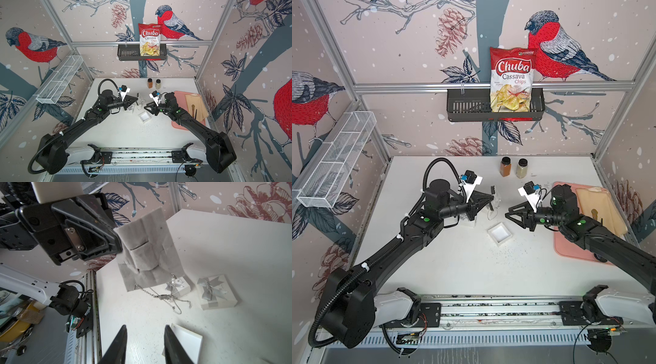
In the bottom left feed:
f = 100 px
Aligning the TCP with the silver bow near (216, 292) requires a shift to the right.
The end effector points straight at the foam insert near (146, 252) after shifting 0.1 centimeters to the right and 6.0 centimeters up.
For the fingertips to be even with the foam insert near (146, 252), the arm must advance 2.9 centimeters.
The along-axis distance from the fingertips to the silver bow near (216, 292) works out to 14.5 centimeters.
